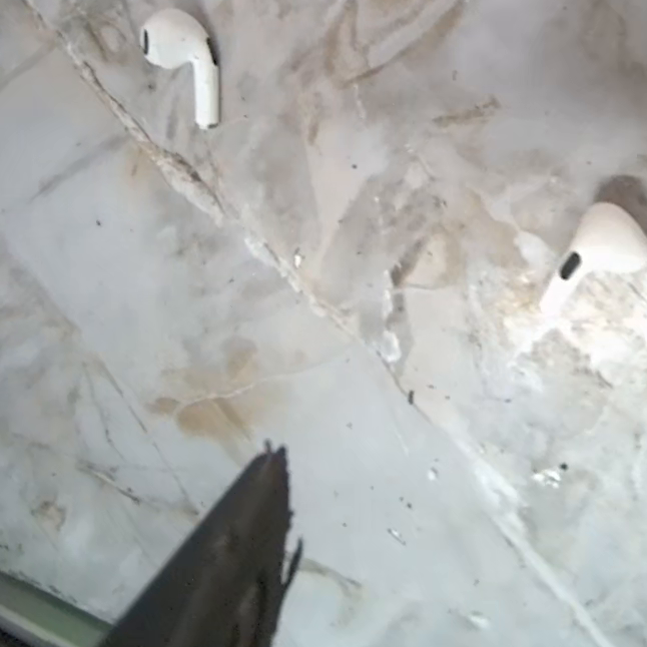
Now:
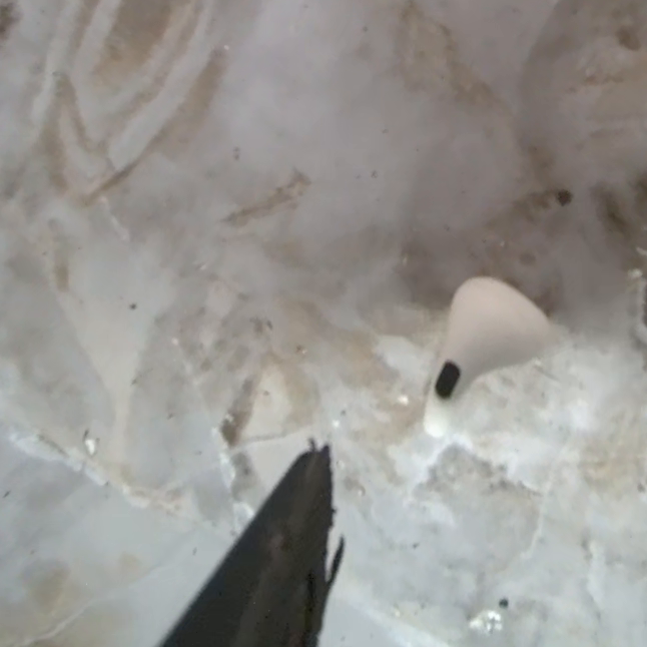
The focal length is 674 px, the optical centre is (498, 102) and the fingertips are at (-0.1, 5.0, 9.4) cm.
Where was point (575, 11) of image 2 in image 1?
out of view
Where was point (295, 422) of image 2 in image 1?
[444, 280]
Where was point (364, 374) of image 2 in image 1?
[502, 256]
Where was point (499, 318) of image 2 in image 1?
[615, 240]
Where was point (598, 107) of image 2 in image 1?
out of view
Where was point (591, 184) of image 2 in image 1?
out of view
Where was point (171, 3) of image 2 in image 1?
out of view
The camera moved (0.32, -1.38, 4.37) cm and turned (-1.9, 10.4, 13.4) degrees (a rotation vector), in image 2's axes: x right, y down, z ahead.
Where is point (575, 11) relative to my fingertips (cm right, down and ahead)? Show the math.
Match in image 1: out of view, so can't triangulate
Estimated depth: about 10.1 cm
Right of the camera = (x - centre x) * depth / focal length = (575 - 498) * 10.1 / 674 = 1.2 cm
Down from the camera = (y - centre y) * depth / focal length = (11 - 102) * 10.1 / 674 = -1.4 cm
From the fingertips = (right, down, depth) - fingertips = (1.2, -1.4, 10.1) - (-0.1, 5.0, 9.4) = (1.3, -6.4, 0.7) cm
Would the fingertips close on that exact spot? no
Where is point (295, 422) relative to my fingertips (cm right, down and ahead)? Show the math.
Match in image 1: (444, 280)
Lens distortion: small
With the camera's turn undone = (444, 280) rotated by (1.9, -10.4, -13.4) degrees = (361, 283)
Shift in y = 283 - 422 = -139 px
Pixels from centre = 283 - 102 = 181 px
Depth = (focal length * move down - pixels from centre * move ahead) / shift = (674 * (-1.38) - 181 * 4.37) / (-139) = (-930.12 - 790.97) / (-139) = -1721.09 / (-139) = 12.4 cm
Right of the camera: about -3.7 cm
Down from the camera: about 5.5 cm
From the fingertips = (right, down, depth) - fingertips = (-3.7, 5.5, 12.4) - (-0.1, 5.0, 9.4) = (-3.6, 0.5, 3.0) cm
Would the fingertips close on that exact spot? no
